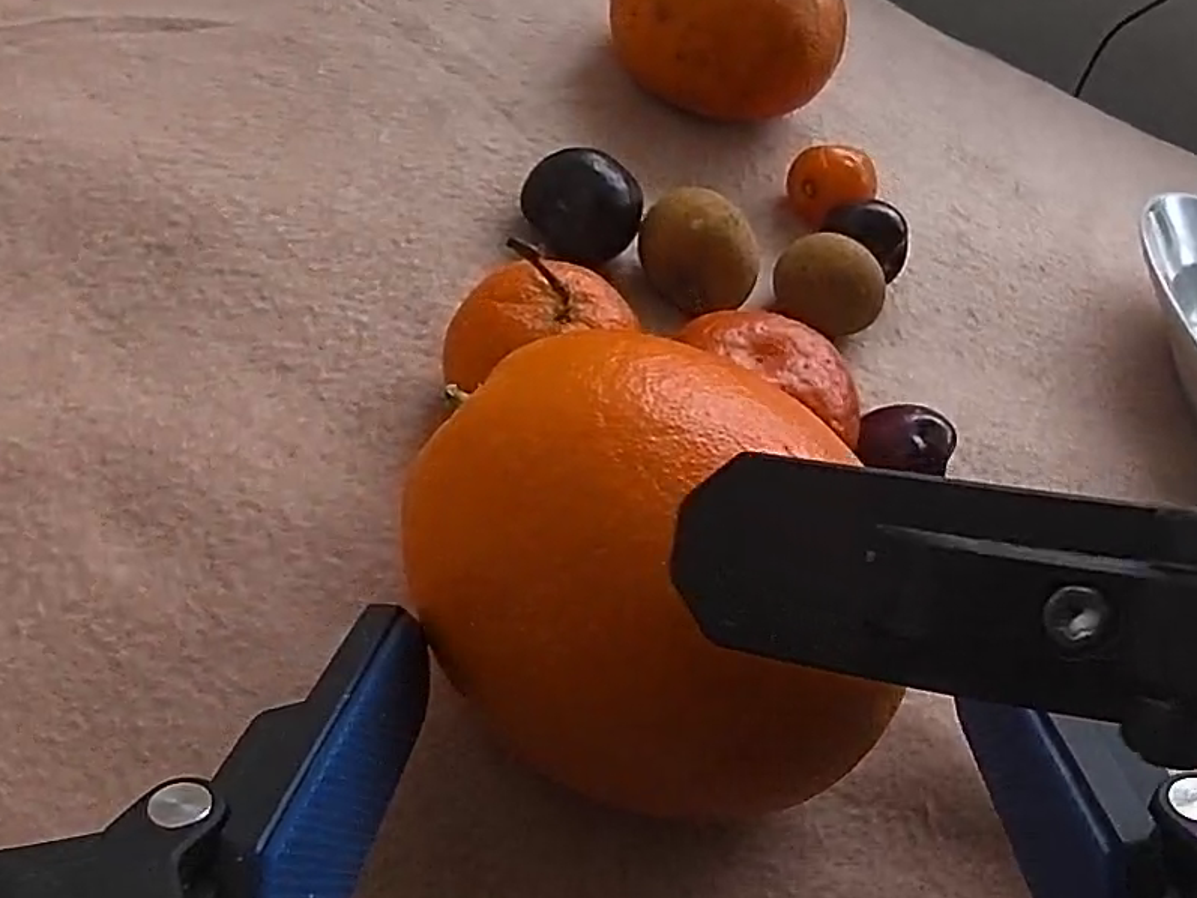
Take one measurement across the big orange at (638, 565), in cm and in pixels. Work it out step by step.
Actual size ~ 6.4 cm
Endpoints: (594, 332), (687, 818)
Size in pixels = sqrt((687 - 594)**2 + (818 - 332)**2) = 495 px
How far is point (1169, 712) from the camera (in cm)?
6.1
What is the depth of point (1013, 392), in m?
0.243
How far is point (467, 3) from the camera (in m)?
0.269
